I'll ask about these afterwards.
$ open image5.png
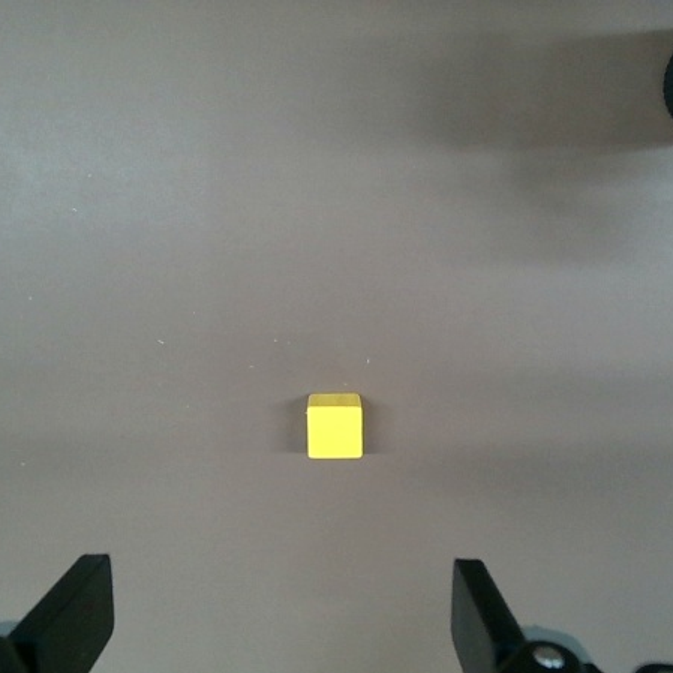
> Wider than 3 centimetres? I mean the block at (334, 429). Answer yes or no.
Yes
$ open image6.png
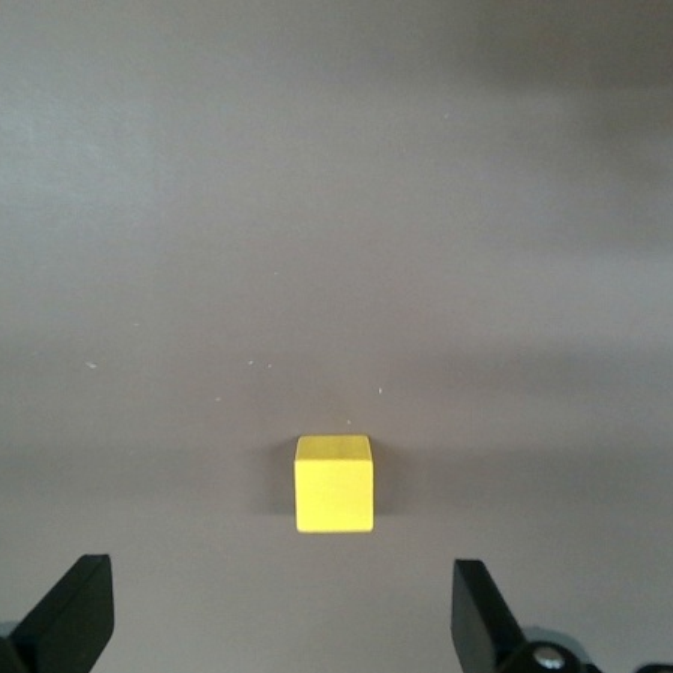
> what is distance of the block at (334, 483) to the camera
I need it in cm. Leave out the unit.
36.4
